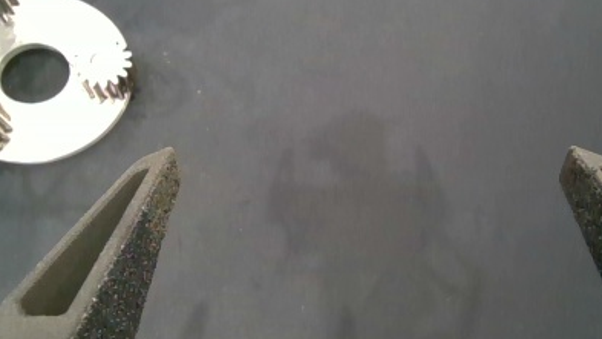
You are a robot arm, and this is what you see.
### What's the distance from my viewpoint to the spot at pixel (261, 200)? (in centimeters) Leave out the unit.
37.6

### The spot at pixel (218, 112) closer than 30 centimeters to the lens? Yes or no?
no

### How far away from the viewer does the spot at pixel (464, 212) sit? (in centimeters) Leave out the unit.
39.2

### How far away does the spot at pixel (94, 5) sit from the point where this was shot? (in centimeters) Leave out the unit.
41.1

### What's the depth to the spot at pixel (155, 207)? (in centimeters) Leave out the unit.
11.1

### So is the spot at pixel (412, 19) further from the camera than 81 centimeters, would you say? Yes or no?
no

